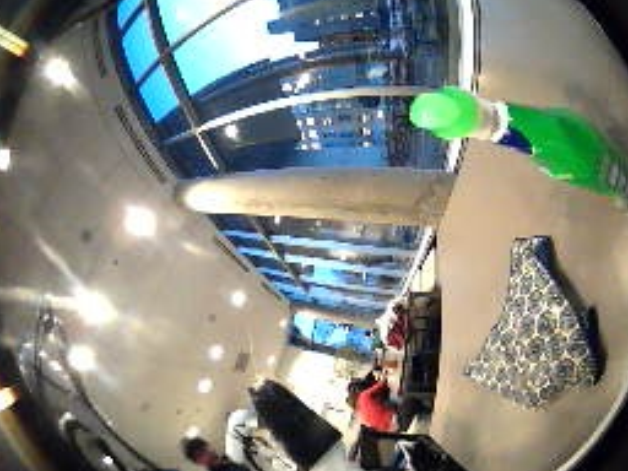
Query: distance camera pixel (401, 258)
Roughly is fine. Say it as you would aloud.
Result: three hundred sixty-five centimetres
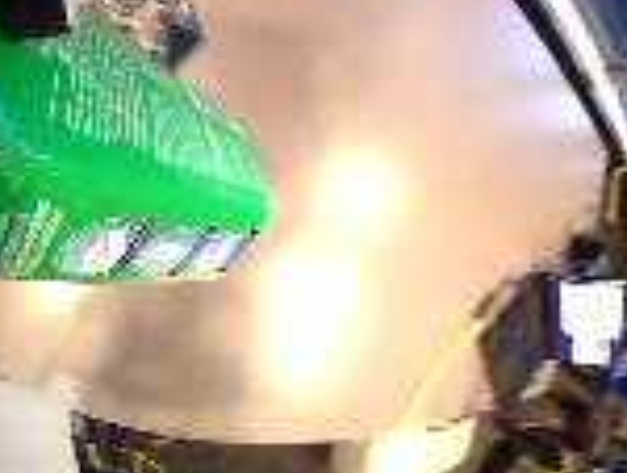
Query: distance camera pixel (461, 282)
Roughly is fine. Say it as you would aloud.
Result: fifty-four centimetres
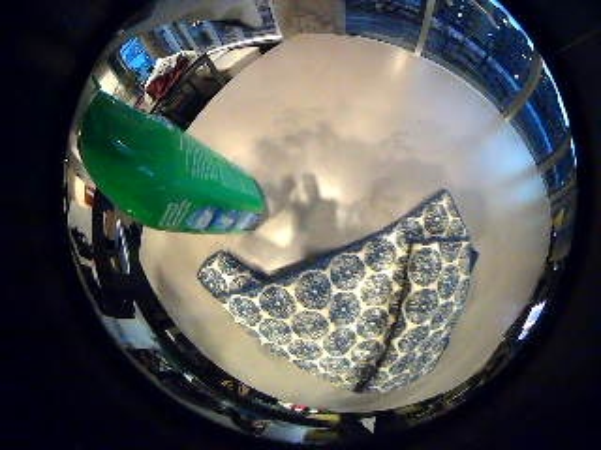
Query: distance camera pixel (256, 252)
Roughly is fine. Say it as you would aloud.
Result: sixteen centimetres
